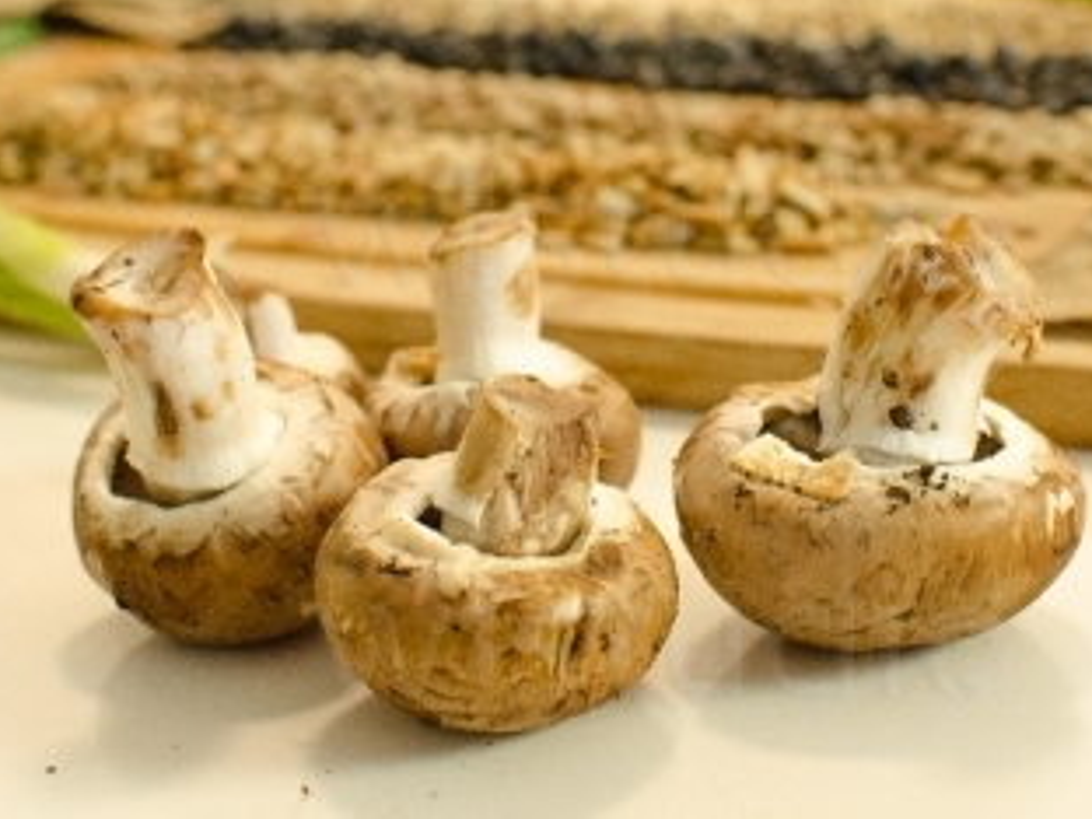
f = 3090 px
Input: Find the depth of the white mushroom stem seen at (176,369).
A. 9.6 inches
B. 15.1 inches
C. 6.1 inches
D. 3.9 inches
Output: B. 15.1 inches
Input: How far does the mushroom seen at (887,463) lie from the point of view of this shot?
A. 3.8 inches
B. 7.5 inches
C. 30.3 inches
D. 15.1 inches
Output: D. 15.1 inches
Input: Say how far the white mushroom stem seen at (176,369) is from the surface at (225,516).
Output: 0.8 inches.
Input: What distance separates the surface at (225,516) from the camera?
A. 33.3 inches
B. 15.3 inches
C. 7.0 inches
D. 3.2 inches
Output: B. 15.3 inches
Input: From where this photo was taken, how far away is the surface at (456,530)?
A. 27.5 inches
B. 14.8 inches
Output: B. 14.8 inches
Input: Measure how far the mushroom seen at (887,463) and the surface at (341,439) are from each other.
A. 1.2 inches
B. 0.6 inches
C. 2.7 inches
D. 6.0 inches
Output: C. 2.7 inches
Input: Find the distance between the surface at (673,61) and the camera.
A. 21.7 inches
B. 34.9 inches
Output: A. 21.7 inches
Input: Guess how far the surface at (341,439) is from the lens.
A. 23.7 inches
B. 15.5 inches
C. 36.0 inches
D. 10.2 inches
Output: B. 15.5 inches
